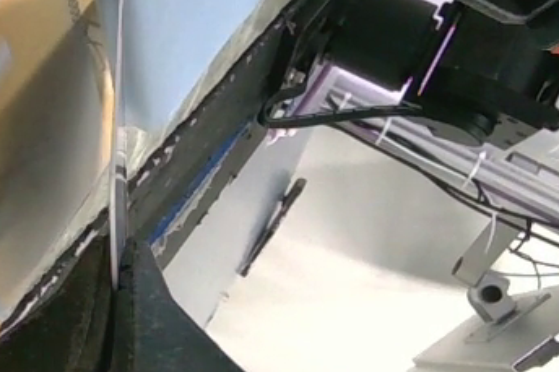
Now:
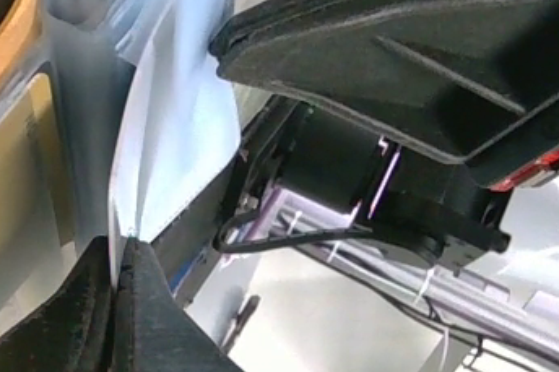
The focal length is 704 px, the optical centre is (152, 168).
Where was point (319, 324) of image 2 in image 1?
[365, 208]
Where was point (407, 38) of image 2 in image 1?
out of view
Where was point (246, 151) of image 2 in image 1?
[293, 24]
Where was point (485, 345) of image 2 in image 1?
[533, 229]
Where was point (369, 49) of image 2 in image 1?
out of view
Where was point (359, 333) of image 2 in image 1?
[406, 218]
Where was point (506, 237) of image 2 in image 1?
out of view
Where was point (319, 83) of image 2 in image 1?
out of view
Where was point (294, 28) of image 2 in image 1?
out of view
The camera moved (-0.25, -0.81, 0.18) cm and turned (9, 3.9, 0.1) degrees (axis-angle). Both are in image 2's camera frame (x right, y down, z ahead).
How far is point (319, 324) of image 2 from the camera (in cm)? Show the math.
Match in image 1: (365, 208)
Lens distortion: small
Without the rotation = (365, 208) rotated by (-9, -3.9, -0.1) degrees = (318, 319)
Disparity in y = 319 − 324 = -5 px, too small to triangulate
Depth ≈ 114.6 cm
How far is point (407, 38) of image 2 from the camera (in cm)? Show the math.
Match in image 1: out of view, so can't triangulate
Depth ≈ 16.6 cm
